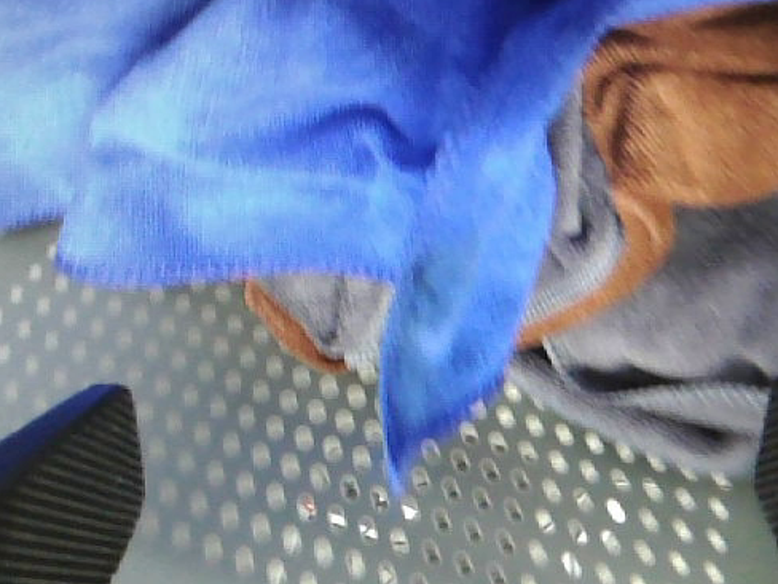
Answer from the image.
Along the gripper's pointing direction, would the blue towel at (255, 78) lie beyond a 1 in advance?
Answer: Yes
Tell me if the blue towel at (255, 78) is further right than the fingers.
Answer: No
